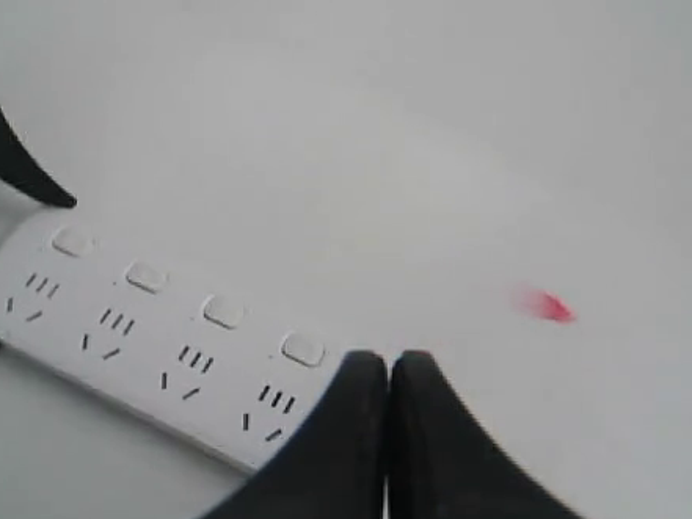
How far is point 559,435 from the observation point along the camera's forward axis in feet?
1.210

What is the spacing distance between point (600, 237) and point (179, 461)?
24.4 centimetres

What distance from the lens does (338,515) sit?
0.235ft

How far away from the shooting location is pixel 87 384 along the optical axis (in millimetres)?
356

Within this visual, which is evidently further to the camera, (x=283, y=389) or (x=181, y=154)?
(x=181, y=154)

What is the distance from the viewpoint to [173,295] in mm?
374

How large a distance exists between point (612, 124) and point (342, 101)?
0.160 m

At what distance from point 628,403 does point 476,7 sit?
0.868 ft

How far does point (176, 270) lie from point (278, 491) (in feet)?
1.030

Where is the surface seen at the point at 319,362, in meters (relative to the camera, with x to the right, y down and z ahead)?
(-0.012, 0.048, 0.358)

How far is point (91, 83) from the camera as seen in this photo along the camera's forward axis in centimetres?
46.4

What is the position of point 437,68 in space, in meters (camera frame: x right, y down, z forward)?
(0.056, -0.117, 0.468)

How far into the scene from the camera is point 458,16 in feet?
1.597

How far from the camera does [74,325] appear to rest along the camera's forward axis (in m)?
0.368

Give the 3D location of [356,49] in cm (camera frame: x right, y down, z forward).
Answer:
(0.7, -13.1, 47.6)

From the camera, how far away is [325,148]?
0.443 meters

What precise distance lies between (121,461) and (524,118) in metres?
0.286

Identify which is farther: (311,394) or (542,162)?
(542,162)

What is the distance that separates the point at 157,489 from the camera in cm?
35.9

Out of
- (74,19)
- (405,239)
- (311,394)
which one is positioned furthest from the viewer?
(74,19)

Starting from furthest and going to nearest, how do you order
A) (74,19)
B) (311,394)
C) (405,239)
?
(74,19), (405,239), (311,394)

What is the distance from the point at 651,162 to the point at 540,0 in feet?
0.440
